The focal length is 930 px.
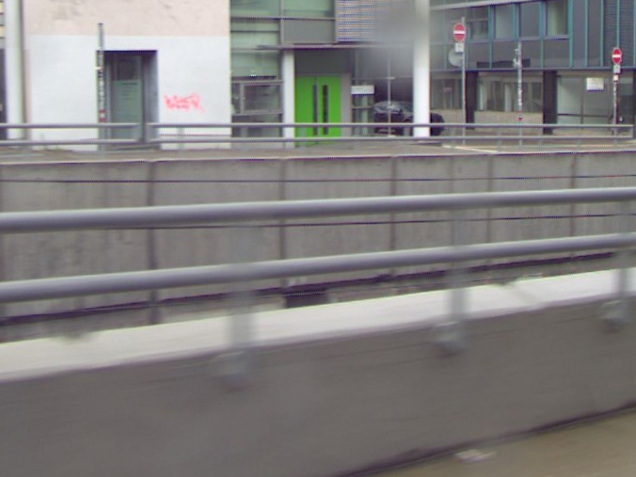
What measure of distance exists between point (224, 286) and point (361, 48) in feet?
68.3

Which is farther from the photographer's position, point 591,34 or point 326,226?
point 591,34

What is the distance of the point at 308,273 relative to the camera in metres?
13.4

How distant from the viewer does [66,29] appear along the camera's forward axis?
73.3 ft

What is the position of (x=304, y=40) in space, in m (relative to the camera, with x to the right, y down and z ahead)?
(-0.44, -6.03, 29.02)

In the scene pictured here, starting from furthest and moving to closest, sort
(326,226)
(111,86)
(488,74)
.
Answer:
(488,74) > (111,86) > (326,226)

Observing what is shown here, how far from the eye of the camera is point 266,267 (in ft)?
42.6

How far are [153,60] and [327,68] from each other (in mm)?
7460

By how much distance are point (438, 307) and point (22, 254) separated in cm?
686

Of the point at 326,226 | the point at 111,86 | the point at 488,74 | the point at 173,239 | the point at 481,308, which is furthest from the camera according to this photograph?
the point at 488,74

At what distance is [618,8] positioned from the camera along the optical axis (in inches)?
1494

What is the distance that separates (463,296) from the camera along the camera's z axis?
1536 cm

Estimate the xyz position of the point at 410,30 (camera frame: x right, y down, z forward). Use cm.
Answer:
(295, -643, 2974)

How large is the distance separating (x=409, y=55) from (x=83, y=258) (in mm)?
20366

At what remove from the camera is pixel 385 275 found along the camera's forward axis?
14.3 metres

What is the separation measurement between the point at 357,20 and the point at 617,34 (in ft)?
42.1

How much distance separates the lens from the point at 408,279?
573 inches

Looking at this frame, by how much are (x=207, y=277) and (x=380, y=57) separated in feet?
67.4

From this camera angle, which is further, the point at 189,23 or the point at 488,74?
the point at 488,74

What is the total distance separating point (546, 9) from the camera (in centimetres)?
4168

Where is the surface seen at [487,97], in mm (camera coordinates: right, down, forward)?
(8922, -7281, 49872)

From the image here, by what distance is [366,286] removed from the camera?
46.2 feet

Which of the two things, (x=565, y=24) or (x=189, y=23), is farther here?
(x=565, y=24)
